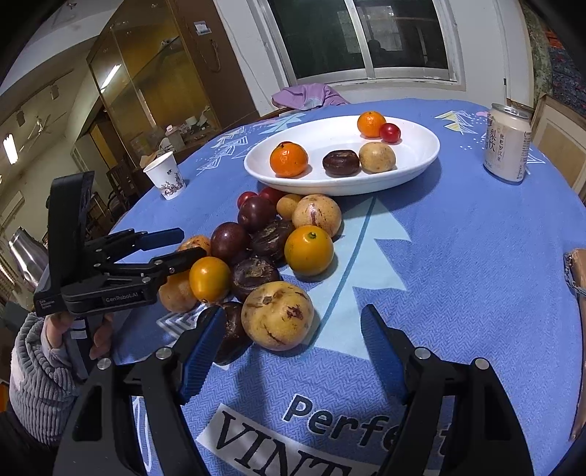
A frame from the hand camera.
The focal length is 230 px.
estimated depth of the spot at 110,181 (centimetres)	145.9
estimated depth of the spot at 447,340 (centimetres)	10.7
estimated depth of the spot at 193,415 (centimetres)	11.4
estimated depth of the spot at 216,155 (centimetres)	51.8
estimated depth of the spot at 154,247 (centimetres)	22.2
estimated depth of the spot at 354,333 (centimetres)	13.3
